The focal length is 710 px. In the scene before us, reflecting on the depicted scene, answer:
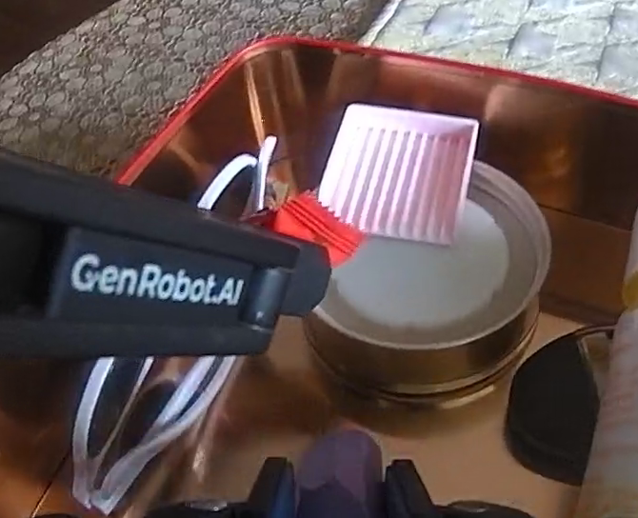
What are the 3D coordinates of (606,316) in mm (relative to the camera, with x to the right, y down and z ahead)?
(88, 17, 206)

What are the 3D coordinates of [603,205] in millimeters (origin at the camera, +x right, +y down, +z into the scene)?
(91, -18, 215)

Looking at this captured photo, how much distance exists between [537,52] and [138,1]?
24.3 centimetres

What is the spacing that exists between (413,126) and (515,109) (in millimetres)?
32

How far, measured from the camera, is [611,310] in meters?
0.206

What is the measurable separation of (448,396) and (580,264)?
0.210 feet

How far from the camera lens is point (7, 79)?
37.5 cm

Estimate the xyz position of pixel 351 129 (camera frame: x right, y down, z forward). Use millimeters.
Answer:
(10, -40, 217)

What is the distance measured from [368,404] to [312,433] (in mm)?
18

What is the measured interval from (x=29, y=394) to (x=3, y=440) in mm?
14

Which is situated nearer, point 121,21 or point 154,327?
point 154,327

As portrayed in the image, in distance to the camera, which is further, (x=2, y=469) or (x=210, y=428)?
(x=210, y=428)

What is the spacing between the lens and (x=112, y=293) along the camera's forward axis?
0.070m

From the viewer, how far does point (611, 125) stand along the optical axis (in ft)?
0.637

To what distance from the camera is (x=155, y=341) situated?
78mm

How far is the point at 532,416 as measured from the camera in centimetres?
17.7

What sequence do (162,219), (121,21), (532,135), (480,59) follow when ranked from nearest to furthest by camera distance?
(162,219) → (532,135) → (480,59) → (121,21)

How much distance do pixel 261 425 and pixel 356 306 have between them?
0.045 m

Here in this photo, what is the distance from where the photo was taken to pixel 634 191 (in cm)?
20.6

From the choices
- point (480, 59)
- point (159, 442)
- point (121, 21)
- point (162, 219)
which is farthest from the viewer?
point (121, 21)

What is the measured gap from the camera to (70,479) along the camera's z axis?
18.2 centimetres

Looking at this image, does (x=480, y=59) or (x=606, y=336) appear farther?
(x=480, y=59)

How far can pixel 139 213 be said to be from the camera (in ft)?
0.226
